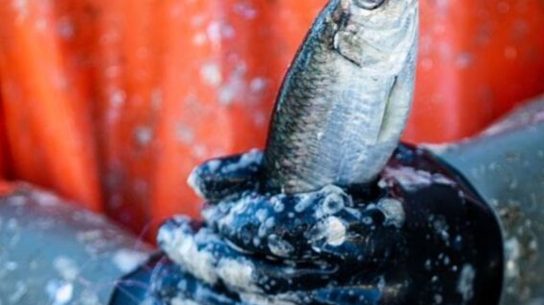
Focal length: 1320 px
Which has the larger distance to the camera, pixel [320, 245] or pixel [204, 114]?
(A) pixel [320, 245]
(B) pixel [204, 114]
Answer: B
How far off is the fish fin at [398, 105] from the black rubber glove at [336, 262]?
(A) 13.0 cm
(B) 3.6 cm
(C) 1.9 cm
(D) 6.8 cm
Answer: D
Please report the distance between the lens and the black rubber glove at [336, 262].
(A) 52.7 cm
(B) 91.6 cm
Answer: A
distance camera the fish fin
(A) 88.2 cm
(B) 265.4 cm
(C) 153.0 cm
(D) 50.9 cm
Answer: D
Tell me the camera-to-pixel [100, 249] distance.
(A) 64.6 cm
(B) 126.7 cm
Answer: A
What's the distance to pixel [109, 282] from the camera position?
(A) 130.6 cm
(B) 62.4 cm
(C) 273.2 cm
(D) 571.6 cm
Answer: B
